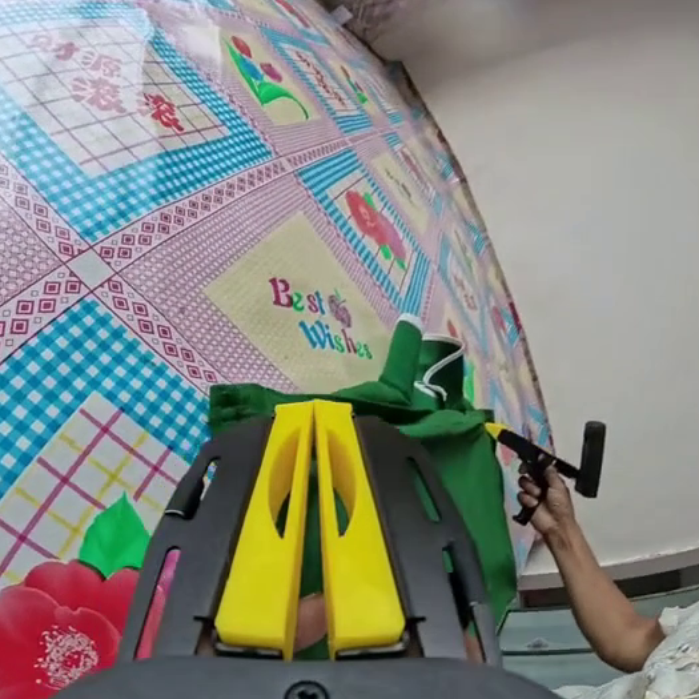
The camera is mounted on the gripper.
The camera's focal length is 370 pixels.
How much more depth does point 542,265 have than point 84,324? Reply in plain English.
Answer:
Point 542,265 is 1.44 m farther back.
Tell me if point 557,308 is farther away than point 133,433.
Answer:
yes
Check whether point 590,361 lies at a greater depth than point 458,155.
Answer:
no
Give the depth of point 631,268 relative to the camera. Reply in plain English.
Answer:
Maybe 1.41 m.
